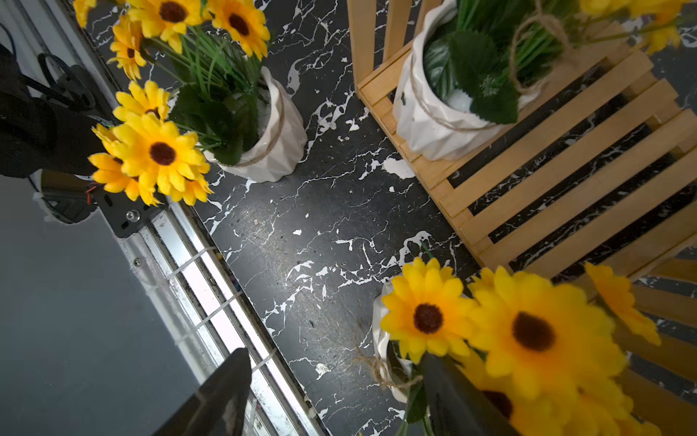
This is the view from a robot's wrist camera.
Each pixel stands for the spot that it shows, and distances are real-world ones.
How far off is pixel (275, 125) from pixel (353, 236)?
Answer: Just about 12.7 cm.
How far off is pixel (345, 194) from pixel (106, 114)?
Answer: Just about 29.8 cm.
How far off is pixel (464, 259) from pixel (418, 133)?
Answer: Just about 13.3 cm.
What's the z-distance of pixel (89, 256) from the camera?
Answer: It's about 29.5 cm away.
Depth comparison between pixel (275, 125) and pixel (345, 194): which is farther?
Answer: Pixel (345, 194) is deeper.
